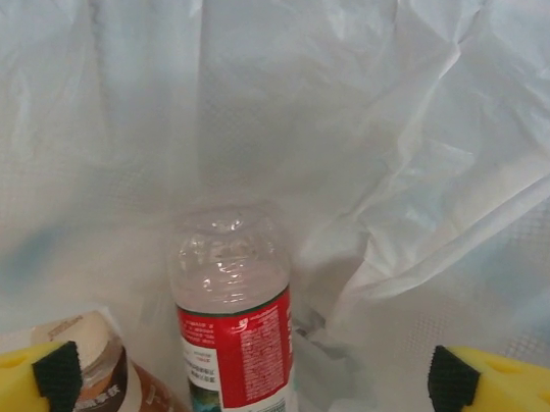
Q: Using only one horizontal arrow key, which one, left or right, walks a crosshair from the pale liner at (384, 127) onto the red-labelled bottle at (236, 352)?
A: right
B: left
A: B: left
Q: In standard image coordinates, is the x value of the pale liner at (384, 127) less than half the image width?
A: no
B: yes
A: A: no
Q: Which side should I shove the brown-labelled bottle at (113, 408) from, left or right, so it slides out of the frame across the more distant side edge?
A: left
B: right
A: A: left
Q: If the camera image were mistakenly flipped horizontally, would the brown-labelled bottle at (113, 408) appear to the left or right of the gripper?
A: right
B: left
A: A: right
Q: Reading the picture as a north-up map, is the pale liner at (384, 127) further south than the red-labelled bottle at (236, 352)?
A: yes
B: no
A: B: no
